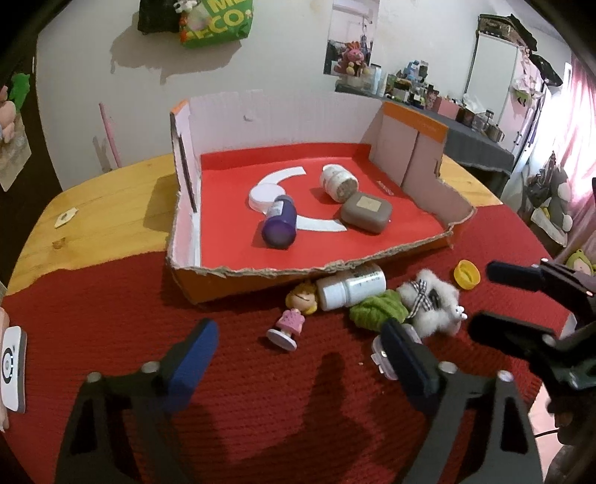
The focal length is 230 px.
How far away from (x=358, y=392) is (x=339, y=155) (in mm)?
315

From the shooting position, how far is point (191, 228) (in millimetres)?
189

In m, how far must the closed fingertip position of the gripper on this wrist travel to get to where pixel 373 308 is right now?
0.05

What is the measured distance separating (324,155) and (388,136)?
104 millimetres

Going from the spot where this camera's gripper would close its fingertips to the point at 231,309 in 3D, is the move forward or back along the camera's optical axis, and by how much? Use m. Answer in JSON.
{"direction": "forward", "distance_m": 0.027}

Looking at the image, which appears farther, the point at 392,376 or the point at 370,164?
the point at 370,164

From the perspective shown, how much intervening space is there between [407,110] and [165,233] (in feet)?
1.09

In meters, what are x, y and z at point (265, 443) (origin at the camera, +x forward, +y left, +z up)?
(0.100, 0.019, -0.108)

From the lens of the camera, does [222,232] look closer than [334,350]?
No

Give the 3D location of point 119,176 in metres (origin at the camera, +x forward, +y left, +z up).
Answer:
(0.293, 0.320, 0.146)

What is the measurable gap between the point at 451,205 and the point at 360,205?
11.4 cm

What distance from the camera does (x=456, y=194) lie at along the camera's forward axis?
204 millimetres

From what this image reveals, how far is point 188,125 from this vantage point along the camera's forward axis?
0.703 feet

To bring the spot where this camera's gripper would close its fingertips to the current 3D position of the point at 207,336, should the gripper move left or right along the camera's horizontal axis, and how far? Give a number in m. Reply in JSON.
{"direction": "left", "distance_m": 0.041}

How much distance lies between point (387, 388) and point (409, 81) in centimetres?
145.5

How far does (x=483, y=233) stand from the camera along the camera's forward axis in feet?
0.83

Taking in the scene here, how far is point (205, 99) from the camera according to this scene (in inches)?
8.15

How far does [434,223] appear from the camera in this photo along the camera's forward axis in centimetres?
22.5

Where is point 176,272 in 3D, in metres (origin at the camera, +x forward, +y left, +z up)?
(0.123, 0.073, -0.009)

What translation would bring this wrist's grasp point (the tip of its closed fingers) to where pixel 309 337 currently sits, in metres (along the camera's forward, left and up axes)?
(0.018, -0.007, -0.019)

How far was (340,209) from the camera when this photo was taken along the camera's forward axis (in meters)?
0.24

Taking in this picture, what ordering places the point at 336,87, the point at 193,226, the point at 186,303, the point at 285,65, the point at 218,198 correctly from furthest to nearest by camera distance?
the point at 336,87
the point at 285,65
the point at 218,198
the point at 193,226
the point at 186,303

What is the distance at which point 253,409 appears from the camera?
0.11 meters

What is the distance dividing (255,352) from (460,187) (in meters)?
0.46

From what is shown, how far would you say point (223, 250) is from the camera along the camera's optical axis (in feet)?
0.61

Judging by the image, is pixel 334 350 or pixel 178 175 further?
pixel 178 175

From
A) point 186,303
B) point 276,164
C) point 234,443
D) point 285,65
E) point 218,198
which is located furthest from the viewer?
point 285,65
